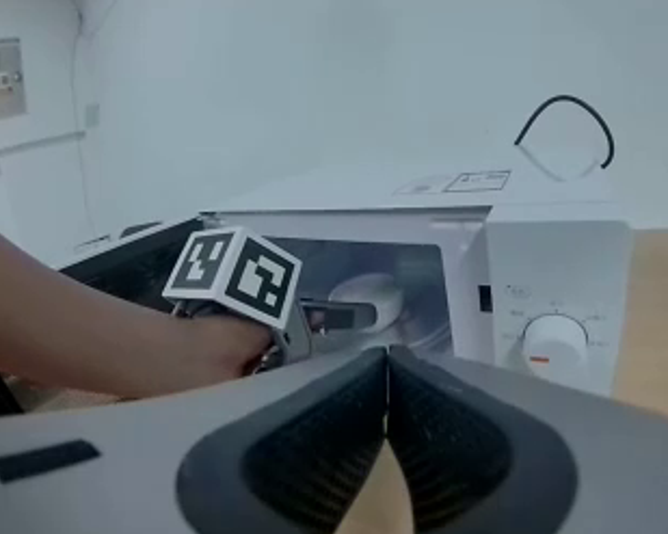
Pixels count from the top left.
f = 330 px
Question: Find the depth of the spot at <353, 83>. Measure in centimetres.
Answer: 72.9 cm.

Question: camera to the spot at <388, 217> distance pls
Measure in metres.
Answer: 0.238 m.

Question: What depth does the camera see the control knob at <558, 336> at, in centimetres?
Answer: 15.9 cm.

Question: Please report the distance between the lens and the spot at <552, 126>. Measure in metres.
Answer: 0.518 m.

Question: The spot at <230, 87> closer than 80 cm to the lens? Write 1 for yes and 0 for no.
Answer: 0

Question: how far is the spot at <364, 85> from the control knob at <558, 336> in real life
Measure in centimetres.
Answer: 74.1 cm.

